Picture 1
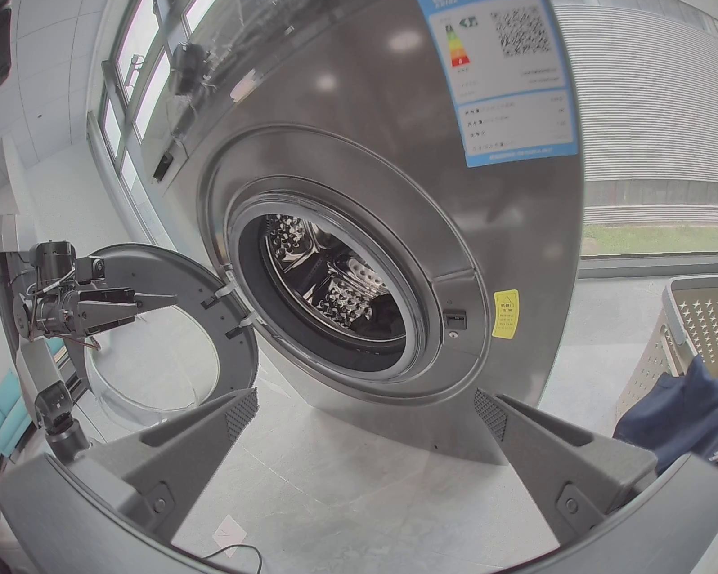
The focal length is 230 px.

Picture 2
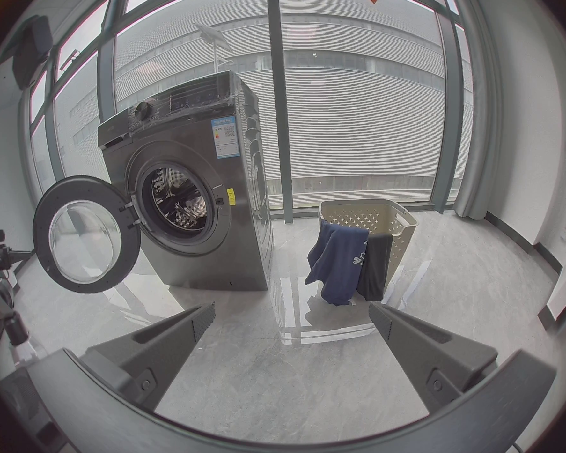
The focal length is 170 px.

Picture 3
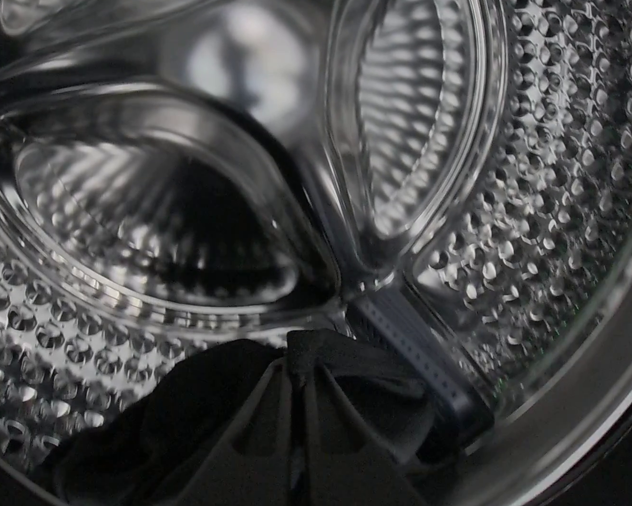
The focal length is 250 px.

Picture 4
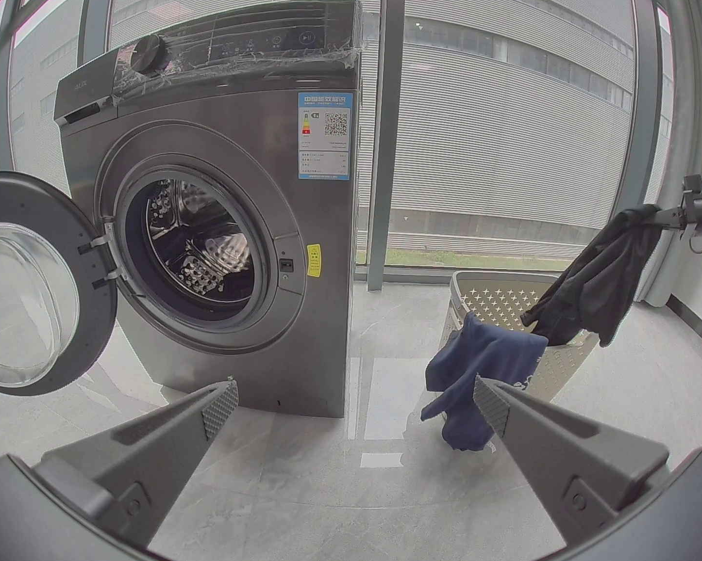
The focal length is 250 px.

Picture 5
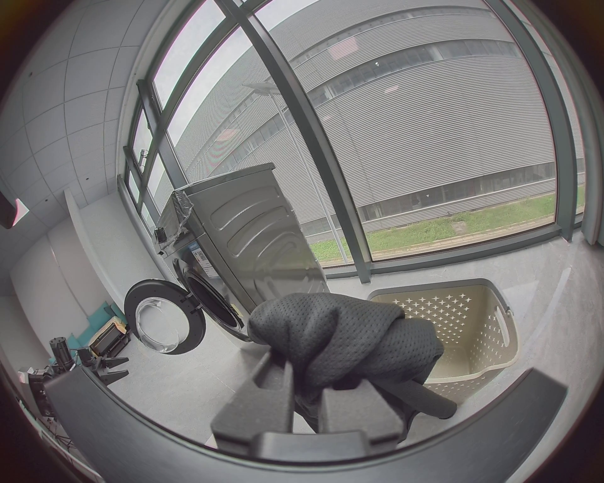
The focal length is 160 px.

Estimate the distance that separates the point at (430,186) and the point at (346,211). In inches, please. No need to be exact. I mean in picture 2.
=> Between the point at (430,186) and the point at (346,211), the distance is 52 inches.
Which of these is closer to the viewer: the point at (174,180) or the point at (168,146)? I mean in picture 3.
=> Comparing the point at (174,180) and the point at (168,146), the smaller distance from the camera belongs to the point at (168,146).
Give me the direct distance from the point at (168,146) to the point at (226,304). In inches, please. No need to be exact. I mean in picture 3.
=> The distance from the point at (168,146) to the point at (226,304) is 7 inches.
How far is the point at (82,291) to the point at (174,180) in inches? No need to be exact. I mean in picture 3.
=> As the crow flies, the point at (82,291) to the point at (174,180) is 6 inches.
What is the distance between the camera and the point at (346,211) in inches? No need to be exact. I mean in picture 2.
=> The camera sees the point at (346,211) at a depth of 30 inches.
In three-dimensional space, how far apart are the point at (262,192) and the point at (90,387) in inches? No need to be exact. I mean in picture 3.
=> A straight line from the point at (262,192) to the point at (90,387) would be 8 inches long.
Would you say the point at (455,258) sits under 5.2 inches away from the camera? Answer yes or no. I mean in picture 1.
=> No.
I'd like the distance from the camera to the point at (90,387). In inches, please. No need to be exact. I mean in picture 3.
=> The point at (90,387) sits 5 inches from the camera.
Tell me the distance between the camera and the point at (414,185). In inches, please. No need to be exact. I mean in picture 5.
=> The point at (414,185) has a depth from the camera of 29 inches.
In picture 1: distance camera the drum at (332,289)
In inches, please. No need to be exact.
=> The camera depth at the drum at (332,289) is 26 inches.
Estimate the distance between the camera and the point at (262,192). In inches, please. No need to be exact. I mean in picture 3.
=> The point at (262,192) sits 7 inches from the camera.
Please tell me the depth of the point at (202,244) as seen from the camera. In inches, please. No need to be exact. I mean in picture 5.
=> The point at (202,244) appears at a camera distance of 14 inches.
